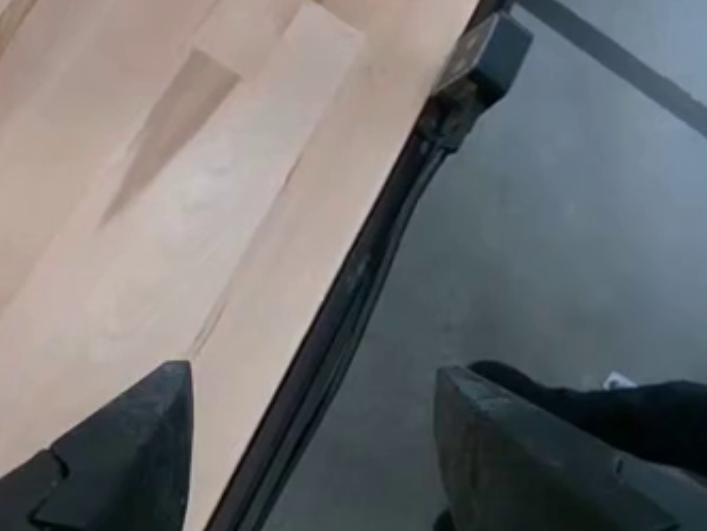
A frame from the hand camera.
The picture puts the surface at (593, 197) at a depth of 1.54 m.
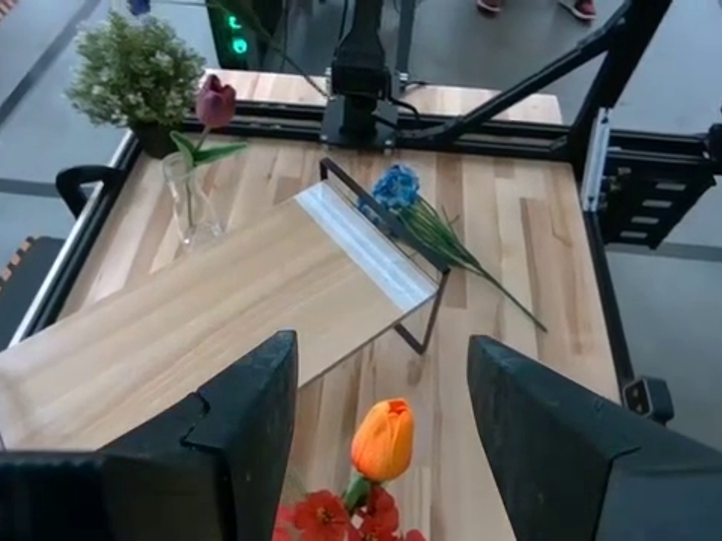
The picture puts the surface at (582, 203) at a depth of 0.77 m.
